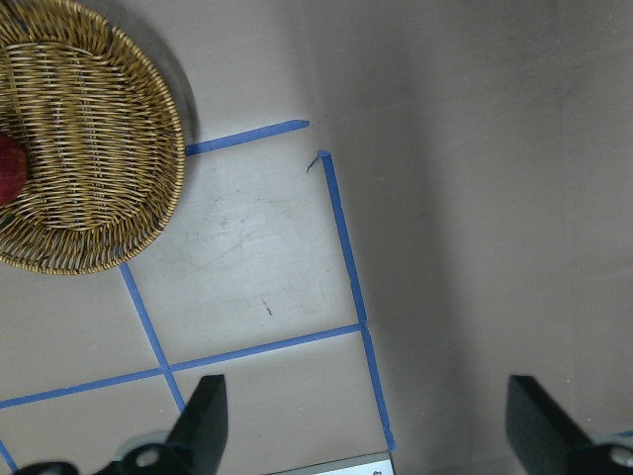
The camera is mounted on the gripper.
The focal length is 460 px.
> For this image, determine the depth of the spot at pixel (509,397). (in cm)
14.5 cm.
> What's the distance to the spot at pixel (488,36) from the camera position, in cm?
It's roughly 42.4 cm from the lens.
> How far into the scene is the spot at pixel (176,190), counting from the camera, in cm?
About 43.4 cm.
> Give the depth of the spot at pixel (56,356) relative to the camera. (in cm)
51.6 cm or so.
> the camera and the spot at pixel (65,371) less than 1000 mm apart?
yep
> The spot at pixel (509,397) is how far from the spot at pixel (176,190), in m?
Roughly 0.362 m in a straight line.
